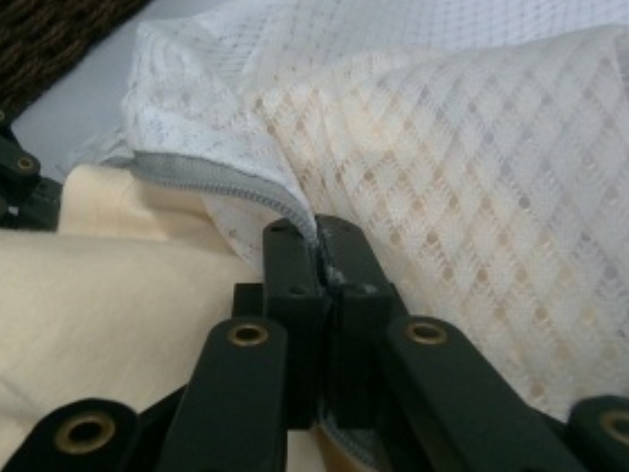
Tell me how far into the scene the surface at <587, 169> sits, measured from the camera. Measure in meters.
About 0.131 m
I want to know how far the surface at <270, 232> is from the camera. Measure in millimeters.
About 105 mm
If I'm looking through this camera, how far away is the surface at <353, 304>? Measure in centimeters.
About 7.8 cm
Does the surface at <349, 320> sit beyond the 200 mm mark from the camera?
No
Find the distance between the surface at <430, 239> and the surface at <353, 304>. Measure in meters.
About 0.054 m
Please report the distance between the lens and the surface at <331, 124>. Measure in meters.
About 0.143 m
